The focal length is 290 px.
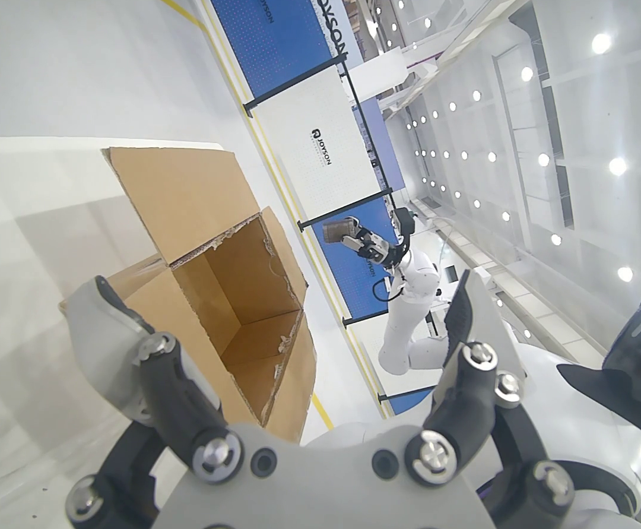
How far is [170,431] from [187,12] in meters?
3.537

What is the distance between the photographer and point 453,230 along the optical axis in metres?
7.443

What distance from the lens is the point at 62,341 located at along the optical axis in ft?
1.004

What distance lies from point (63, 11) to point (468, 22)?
5942 mm

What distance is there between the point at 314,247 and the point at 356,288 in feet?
2.471

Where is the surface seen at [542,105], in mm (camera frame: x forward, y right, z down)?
(4529, 3774, -2710)

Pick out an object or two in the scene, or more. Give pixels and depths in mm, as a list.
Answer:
- box (230, 276): 623 mm

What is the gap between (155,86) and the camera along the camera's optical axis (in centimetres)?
170.5

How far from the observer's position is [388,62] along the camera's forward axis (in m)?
4.961

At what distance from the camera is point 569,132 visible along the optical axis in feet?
13.968

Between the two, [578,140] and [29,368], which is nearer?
[29,368]

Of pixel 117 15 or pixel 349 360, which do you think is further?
pixel 349 360

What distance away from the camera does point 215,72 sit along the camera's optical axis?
2652 millimetres

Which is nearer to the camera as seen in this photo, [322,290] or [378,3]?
[322,290]

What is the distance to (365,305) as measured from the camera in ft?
12.121

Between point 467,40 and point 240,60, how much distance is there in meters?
4.552

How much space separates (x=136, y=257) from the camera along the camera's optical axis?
44.7cm

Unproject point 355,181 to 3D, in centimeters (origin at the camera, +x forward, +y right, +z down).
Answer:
(312.7, 38.3, -91.0)
